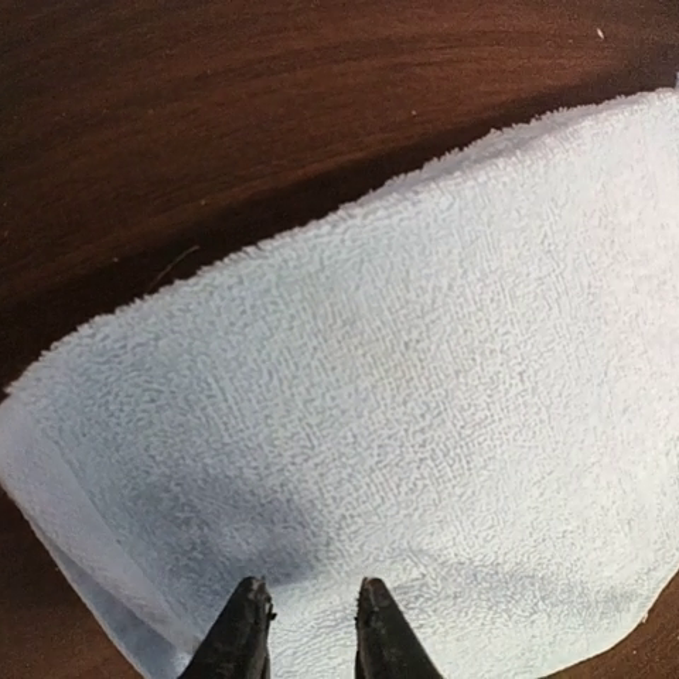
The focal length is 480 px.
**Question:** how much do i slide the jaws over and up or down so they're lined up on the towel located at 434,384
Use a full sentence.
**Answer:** The end effector points straight at the towel located at 434,384 after shifting 3.1 cm to the right and 3.1 cm up.

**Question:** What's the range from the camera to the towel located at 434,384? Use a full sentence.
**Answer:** The distance between the lens and the towel located at 434,384 is 11.8 cm.

